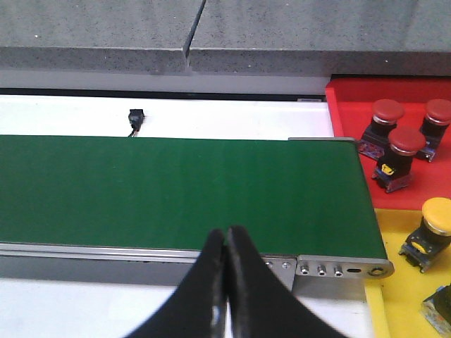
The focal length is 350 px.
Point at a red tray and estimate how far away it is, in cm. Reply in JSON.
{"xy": [351, 96], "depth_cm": 55.2}
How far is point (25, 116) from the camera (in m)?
0.573
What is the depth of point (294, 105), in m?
0.564
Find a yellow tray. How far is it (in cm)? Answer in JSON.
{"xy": [395, 297], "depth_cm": 34.0}
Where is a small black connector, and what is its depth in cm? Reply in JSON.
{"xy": [137, 114], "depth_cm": 54.2}
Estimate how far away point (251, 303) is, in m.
0.071
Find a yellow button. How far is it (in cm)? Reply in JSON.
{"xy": [437, 207], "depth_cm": 32.0}
